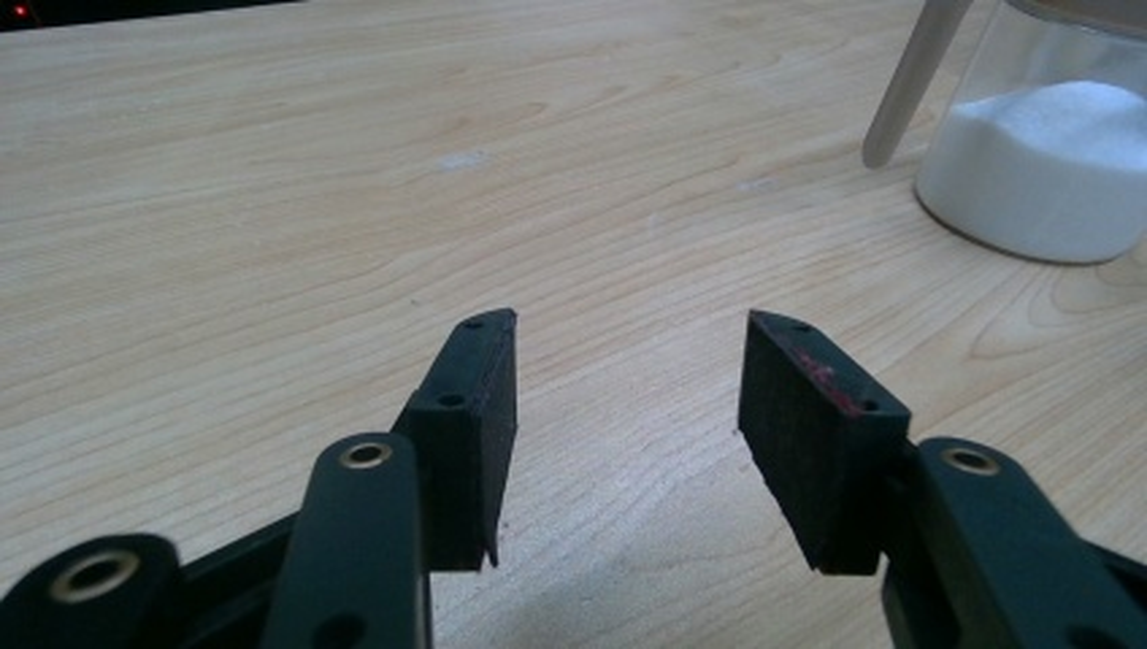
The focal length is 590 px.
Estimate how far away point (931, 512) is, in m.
0.062
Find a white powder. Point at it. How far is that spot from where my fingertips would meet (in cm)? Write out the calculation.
Where the fingertips would meet: pixel (624, 364), depth ≈ 11.4 cm
White powder: pixel (1034, 174), depth ≈ 19.8 cm
Forward = object depth - fingertip depth = 19.8 - 11.4 = 8.4 cm
Right of the fingertips ≈ 14.7 cm
Down from the fingertips ≈ -5.9 cm
Total distance = √(forward² + right² + down²) = √(8.4² + 14.7² + (-5.9)²) = 17.9 cm
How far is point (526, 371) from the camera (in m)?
0.168
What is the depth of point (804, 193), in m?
0.245
